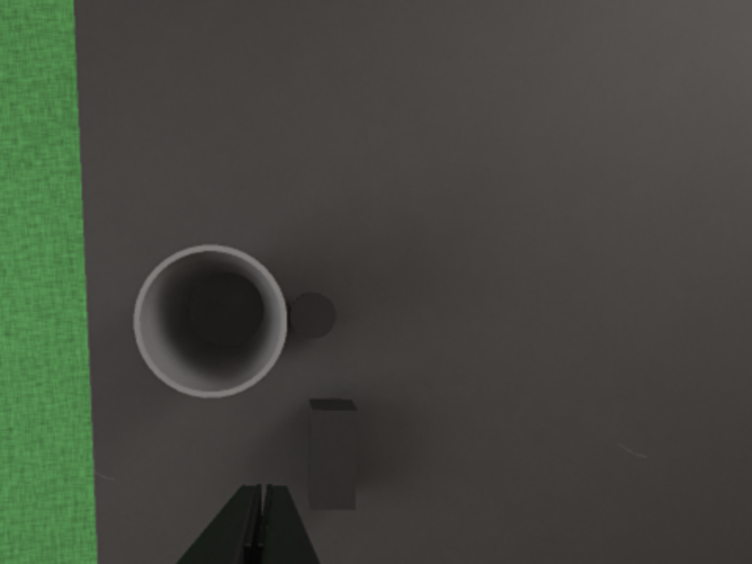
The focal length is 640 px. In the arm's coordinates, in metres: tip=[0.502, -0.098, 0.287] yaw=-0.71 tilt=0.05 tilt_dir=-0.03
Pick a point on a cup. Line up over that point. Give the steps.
Cup: pixel (210, 321)
Going straight down, the gripper lands at: (276, 343)
Error right in the picture: about -0.045 m
Error up in the picture: about 0.014 m
Picture right, in the arm's axes = (cos(yaw), sin(yaw)) = (cos(-0.71), sin(-0.71)) = (0.758, -0.652)
Picture up, in the arm's axes = (-sin(yaw), cos(yaw)) = (0.652, 0.758)
Move = error right * picture right + error up * picture up = -0.045 * (0.758, -0.652) + 0.014 * (0.652, 0.758) = (-0.025, 0.040) m
New position = tip + move = (0.502, -0.098) + (-0.025, 0.040) = (0.477, -0.058) m
Distance to move = sqrt((-0.025)^2 + 0.040^2) = 0.047 m
Lined up already (within 0.02 m)? 0.047 >= 0.02, so no
